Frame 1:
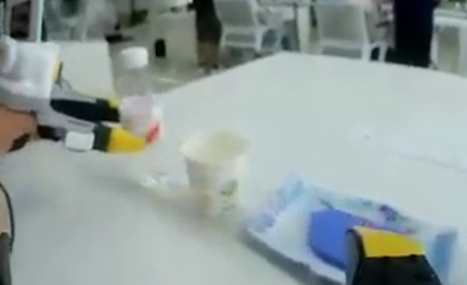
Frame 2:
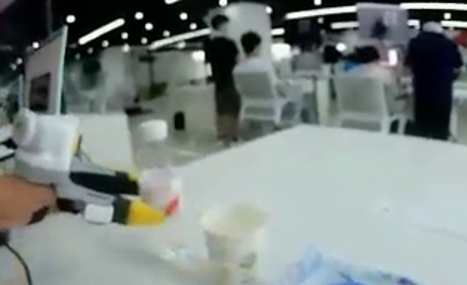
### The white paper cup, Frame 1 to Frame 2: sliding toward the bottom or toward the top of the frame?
toward the bottom

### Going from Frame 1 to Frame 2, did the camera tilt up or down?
up

